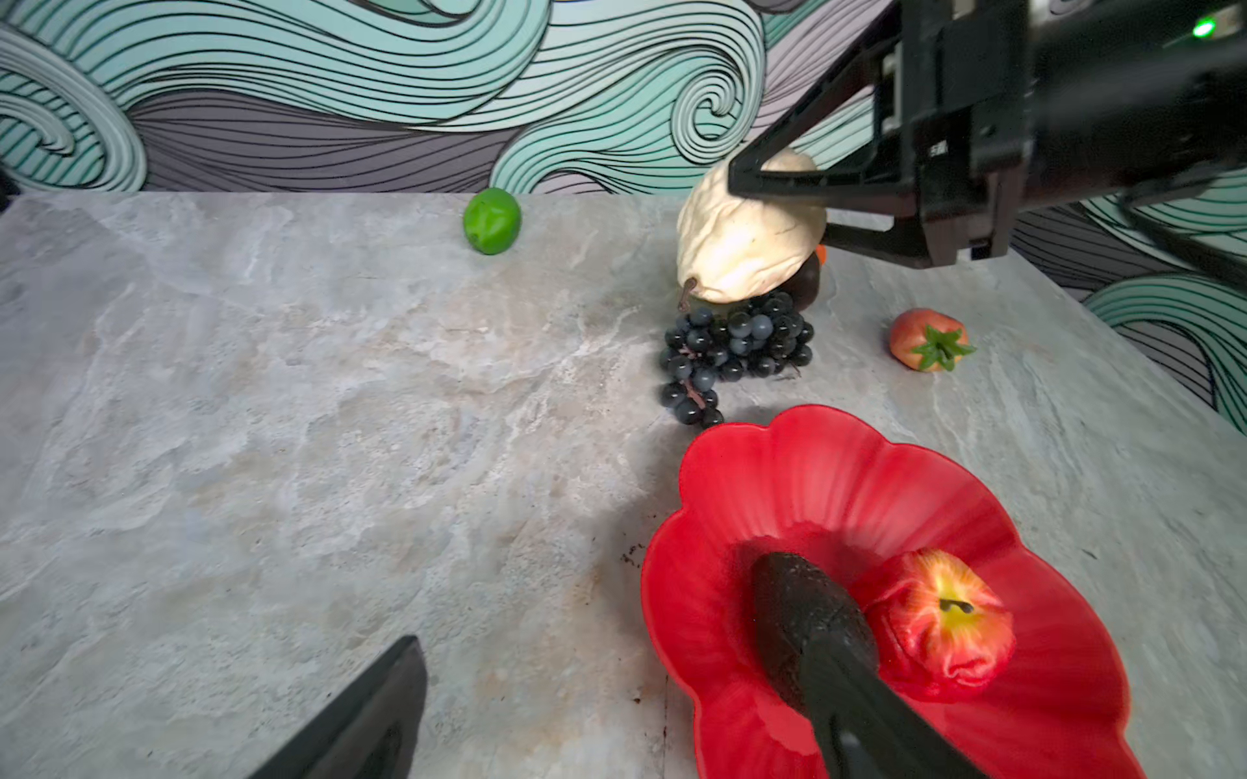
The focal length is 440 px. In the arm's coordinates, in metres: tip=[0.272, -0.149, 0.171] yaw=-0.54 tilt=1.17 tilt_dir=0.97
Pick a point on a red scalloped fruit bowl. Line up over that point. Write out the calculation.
Red scalloped fruit bowl: pixel (807, 485)
Going straight down, the gripper lands at: (567, 728)
Offset right in the picture: about 0.159 m
Offset up in the picture: about 0.131 m
Picture right, in the arm's axes = (cos(yaw), sin(yaw)) = (cos(-0.54), sin(-0.54)) = (0.858, -0.514)
Picture up, in the arm's axes = (-sin(yaw), cos(yaw)) = (0.514, 0.858)
Move = offset right * picture right + offset up * picture up = 0.159 * (0.858, -0.514) + 0.131 * (0.514, 0.858) = (0.204, 0.031) m
Goal = tip + move = (0.272, -0.149) + (0.204, 0.031) = (0.476, -0.118) m
Distance to move = sqrt(0.204^2 + 0.031^2) = 0.206 m
Lined up to begin with (within 0.02 m)? 0.206 >= 0.02, so no
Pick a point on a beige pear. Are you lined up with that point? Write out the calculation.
Beige pear: pixel (747, 241)
Going straight down, the gripper lands at: (567, 728)
Offset right in the picture: about 0.063 m
Offset up in the picture: about 0.161 m
Picture right, in the arm's axes = (cos(yaw), sin(yaw)) = (cos(-0.54), sin(-0.54)) = (0.858, -0.514)
Picture up, in the arm's axes = (-sin(yaw), cos(yaw)) = (0.514, 0.858)
Move = offset right * picture right + offset up * picture up = 0.063 * (0.858, -0.514) + 0.161 * (0.514, 0.858) = (0.137, 0.106) m
Goal = tip + move = (0.272, -0.149) + (0.137, 0.106) = (0.409, -0.043) m
Distance to move = sqrt(0.137^2 + 0.106^2) = 0.173 m
Lined up (within 0.02 m)? 0.173 >= 0.02, so no
